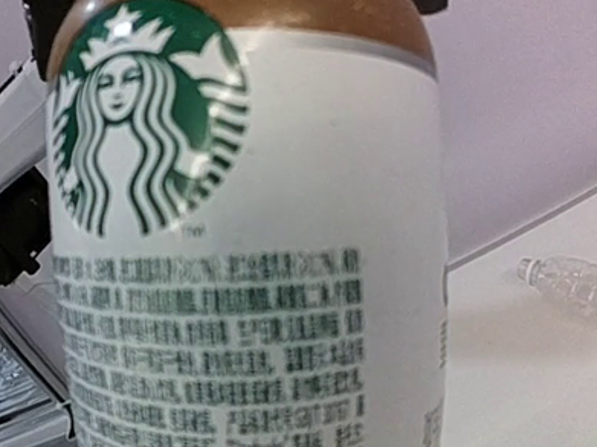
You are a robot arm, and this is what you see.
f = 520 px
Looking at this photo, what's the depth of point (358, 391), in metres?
0.048 m
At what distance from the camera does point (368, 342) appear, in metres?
0.049 m
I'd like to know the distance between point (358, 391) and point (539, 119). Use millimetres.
784 mm
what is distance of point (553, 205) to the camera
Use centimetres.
80.1 cm
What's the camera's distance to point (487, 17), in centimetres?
63.3 cm
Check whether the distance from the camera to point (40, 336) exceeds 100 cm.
No
